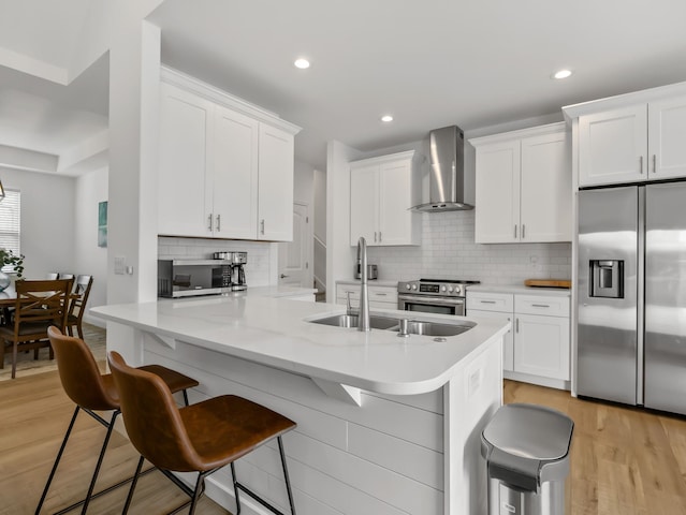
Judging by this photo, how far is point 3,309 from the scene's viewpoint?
13.4 feet

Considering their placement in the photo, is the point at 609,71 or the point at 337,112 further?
the point at 337,112

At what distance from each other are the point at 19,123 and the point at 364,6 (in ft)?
16.4

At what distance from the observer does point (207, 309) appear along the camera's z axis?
6.94 feet

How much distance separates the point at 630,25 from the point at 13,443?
499 centimetres

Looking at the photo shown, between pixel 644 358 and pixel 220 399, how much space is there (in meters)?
3.21

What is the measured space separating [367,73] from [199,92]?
139 centimetres

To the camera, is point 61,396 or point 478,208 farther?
point 478,208

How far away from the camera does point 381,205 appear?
4.80 meters

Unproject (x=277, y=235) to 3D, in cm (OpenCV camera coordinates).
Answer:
(-66, -22, 366)

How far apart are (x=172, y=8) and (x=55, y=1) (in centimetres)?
143

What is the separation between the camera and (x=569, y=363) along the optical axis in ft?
10.8

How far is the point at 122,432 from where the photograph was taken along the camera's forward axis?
253 cm

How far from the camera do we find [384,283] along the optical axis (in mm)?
4417

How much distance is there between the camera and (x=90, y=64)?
293 cm

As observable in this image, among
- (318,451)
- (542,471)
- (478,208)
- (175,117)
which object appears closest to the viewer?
(542,471)

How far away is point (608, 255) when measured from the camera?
9.89 ft

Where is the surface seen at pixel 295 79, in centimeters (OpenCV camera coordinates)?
(-42, -157, 321)

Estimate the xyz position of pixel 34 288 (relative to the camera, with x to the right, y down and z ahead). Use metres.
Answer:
(-3.19, 0.32, 3.78)

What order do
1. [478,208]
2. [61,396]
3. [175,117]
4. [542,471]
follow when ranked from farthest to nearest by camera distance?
[478,208] → [61,396] → [175,117] → [542,471]

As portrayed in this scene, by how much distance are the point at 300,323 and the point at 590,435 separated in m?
2.32

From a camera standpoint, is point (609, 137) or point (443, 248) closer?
point (609, 137)

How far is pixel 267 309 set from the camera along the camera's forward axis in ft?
6.99
